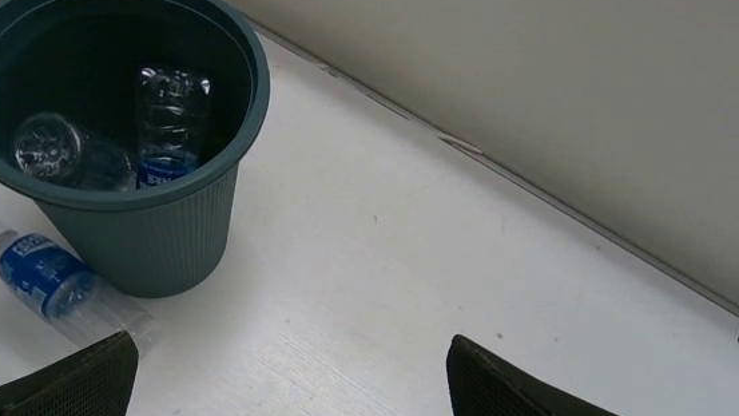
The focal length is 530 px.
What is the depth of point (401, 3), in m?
0.625
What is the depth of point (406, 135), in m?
0.722
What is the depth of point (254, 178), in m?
0.659
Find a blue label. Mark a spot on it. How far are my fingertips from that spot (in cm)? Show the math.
Where the fingertips would meet: pixel (289, 346), depth ≈ 14.9 cm
Blue label: pixel (34, 266), depth ≈ 51.0 cm
Forward = object depth − fingertip depth = 51.0 − 14.9 = 36.1 cm
Right of the fingertips ≈ -26.6 cm
Down from the fingertips ≈ -3.7 cm
Distance = √(forward² + right² + down²) = √(36.1² + (-26.6)² + (-3.7)²) = 45.0 cm
